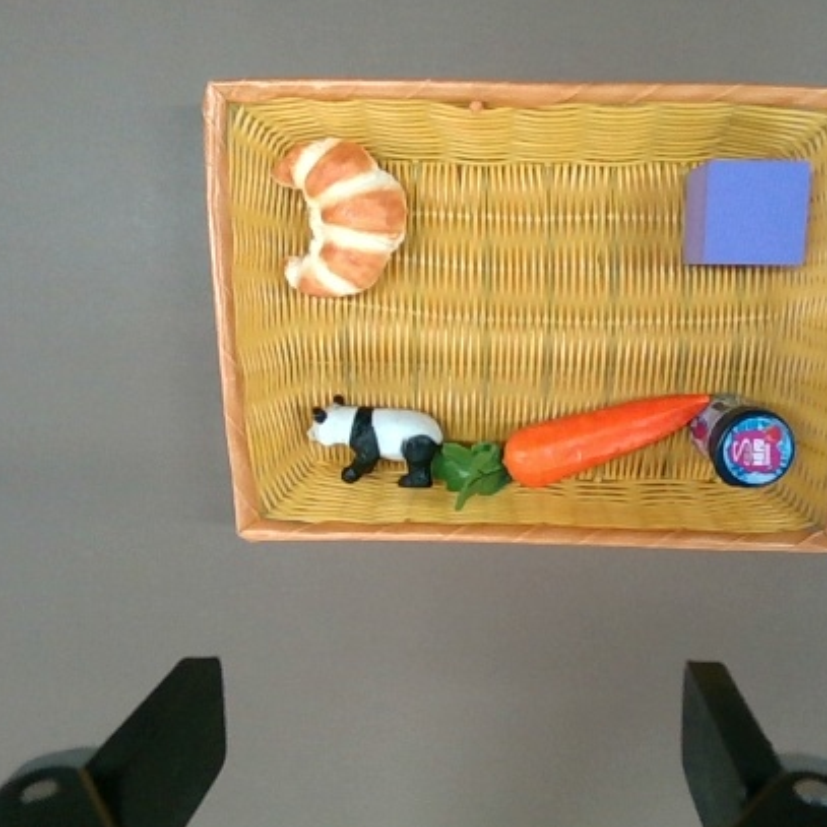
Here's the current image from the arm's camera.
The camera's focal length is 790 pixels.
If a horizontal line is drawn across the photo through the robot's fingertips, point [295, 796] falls below it.
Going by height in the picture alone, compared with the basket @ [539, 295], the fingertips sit lower.
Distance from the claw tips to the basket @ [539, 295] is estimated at 40.0 cm.
